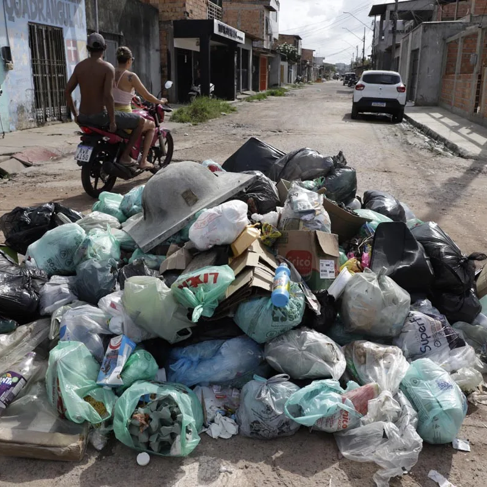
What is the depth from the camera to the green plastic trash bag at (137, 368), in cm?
241.2
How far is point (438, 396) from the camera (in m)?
2.279
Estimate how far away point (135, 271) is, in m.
3.199
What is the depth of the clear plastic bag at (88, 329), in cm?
267.0
